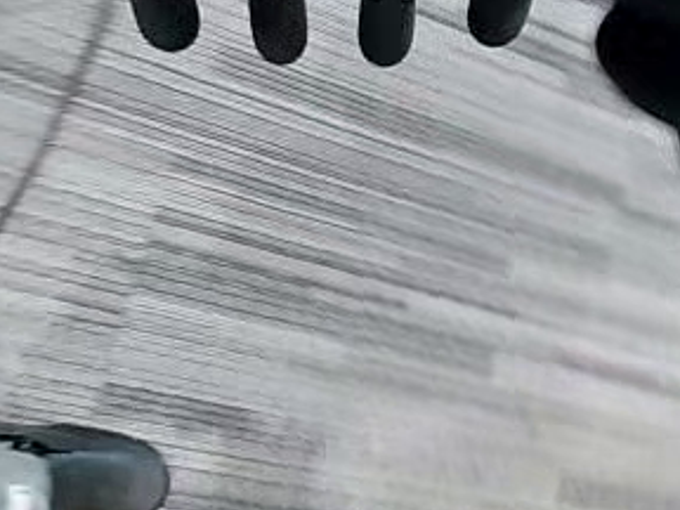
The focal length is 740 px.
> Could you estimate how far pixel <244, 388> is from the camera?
65.1 centimeters.
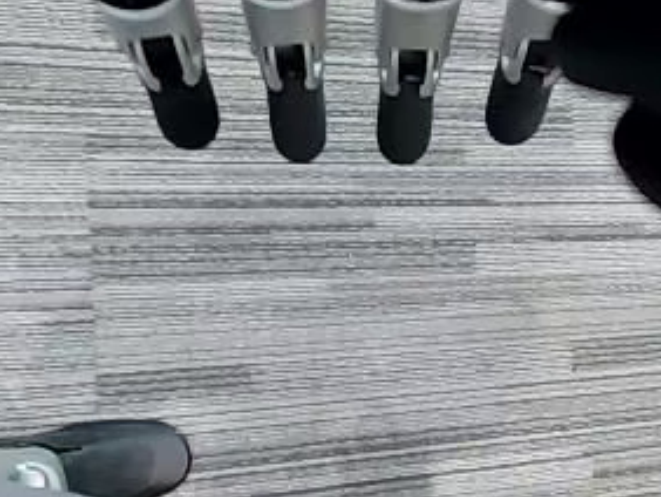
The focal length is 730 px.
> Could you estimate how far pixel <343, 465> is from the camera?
64.4 centimeters.
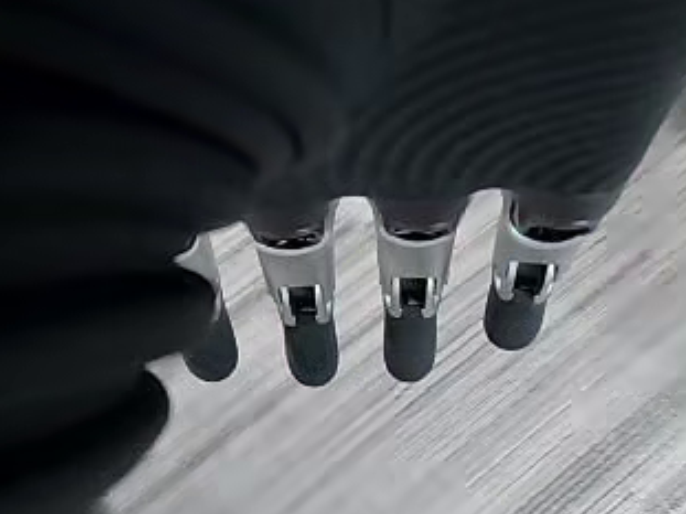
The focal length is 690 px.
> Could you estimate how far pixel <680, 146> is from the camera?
73.8 centimeters.
